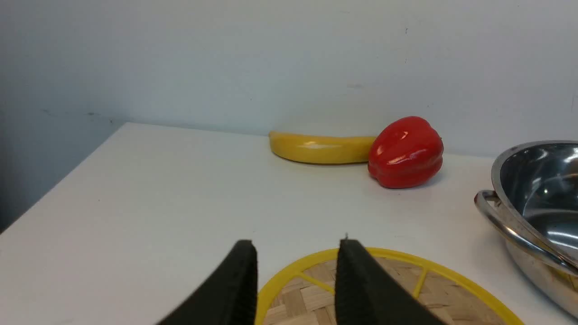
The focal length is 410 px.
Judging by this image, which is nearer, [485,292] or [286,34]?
[485,292]

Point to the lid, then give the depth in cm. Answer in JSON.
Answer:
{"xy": [433, 288], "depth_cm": 34.4}

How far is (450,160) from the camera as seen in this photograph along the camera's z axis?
0.567 meters

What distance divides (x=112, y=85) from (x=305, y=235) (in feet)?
1.205

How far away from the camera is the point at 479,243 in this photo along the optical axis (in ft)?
1.366

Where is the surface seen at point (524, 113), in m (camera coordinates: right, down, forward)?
(0.307, -0.072, 0.540)

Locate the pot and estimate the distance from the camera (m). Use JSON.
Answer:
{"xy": [538, 180], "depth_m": 0.452}

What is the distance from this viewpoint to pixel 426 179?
0.493 metres

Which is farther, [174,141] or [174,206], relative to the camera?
[174,141]

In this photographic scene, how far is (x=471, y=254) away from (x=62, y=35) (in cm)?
56.8

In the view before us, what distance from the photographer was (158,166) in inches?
19.80

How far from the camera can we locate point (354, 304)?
9.6 centimetres

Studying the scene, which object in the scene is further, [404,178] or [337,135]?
[337,135]

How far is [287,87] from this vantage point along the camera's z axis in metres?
0.556

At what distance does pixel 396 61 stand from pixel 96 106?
42.9cm

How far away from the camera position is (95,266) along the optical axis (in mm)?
355

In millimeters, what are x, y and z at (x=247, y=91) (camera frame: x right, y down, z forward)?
(-60, -105, 565)

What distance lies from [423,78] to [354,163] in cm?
14.1

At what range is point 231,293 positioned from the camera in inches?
3.31
